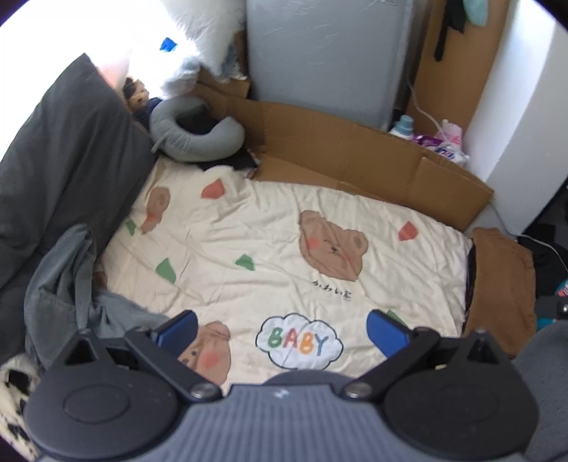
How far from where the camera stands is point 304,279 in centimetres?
62.6

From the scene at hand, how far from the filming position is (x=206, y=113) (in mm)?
779

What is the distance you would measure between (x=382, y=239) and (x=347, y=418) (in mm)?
697

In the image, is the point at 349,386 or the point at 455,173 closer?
the point at 349,386

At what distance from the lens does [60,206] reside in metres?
0.475

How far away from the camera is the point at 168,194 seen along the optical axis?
0.700 metres

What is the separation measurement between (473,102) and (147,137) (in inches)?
43.25

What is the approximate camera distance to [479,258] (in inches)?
21.01

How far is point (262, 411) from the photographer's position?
0.171 ft

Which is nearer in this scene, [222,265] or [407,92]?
[222,265]

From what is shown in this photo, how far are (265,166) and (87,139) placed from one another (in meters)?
0.581

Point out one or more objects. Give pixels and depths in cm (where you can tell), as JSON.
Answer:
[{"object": "grey cabinet", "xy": [327, 57], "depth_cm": 56.2}, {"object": "cream bear-print blanket", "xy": [249, 242], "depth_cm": 67.9}, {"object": "crumpled grey garment", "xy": [67, 284], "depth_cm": 46.2}, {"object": "grey neck pillow", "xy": [192, 135], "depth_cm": 68.7}, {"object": "dark grey pillow", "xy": [60, 167]}]

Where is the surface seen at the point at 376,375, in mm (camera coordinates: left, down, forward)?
(-28, 36, 66)

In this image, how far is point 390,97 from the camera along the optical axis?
2.012ft

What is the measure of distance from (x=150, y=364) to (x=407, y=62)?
103.5cm

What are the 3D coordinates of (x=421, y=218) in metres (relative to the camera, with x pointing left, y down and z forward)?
(-0.430, -0.094, 0.717)

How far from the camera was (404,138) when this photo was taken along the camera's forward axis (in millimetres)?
631

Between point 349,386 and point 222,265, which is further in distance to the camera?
point 222,265
